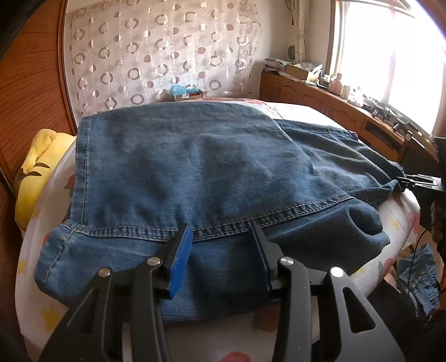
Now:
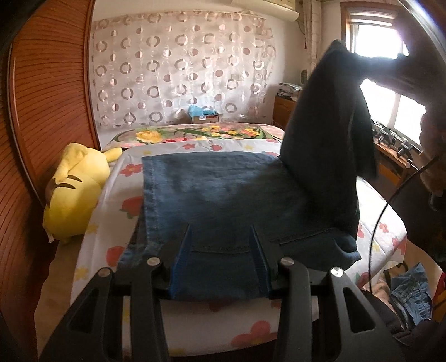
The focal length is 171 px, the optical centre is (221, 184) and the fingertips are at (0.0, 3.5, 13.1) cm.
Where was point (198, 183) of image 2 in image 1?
[147, 140]
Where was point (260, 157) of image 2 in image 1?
[236, 108]
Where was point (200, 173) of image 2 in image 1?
[150, 127]
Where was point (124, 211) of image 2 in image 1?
[68, 188]
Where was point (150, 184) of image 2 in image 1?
[84, 146]
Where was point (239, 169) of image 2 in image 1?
[206, 120]
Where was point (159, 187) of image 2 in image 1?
[96, 149]
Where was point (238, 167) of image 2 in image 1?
[204, 118]
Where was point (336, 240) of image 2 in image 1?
[353, 218]
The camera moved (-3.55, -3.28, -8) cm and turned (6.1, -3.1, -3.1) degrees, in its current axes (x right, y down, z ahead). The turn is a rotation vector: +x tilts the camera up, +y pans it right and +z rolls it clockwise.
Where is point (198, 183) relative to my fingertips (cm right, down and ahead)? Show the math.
Same point in image 1: (147, 140)
Lens distortion: too large to triangulate
Estimated depth ≈ 26.6 cm
Right of the camera = (x - centre x) × depth / focal length = (198 - 221) × 26.6 / 171 = -3.6 cm
Down from the camera = (y - centre y) × depth / focal length = (183 - 184) × 26.6 / 171 = -0.2 cm
Offset = (right, down, depth) - fingertips = (-3.6, -0.2, 26.6) - (0.0, 3.5, 13.1) = (-3.6, -3.7, 13.5) cm
Between the fingers? no
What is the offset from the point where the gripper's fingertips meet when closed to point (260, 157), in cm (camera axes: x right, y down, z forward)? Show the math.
Same point in image 1: (236, 108)
Lens distortion: too large to triangulate
Estimated depth ≈ 31.8 cm
Right of the camera ≈ 7.5 cm
Down from the camera ≈ -5.1 cm
Offset = (right, down, depth) - fingertips = (7.5, -5.1, 31.8) - (0.0, 3.5, 13.1) = (7.5, -8.6, 18.7) cm
Between the fingers? no
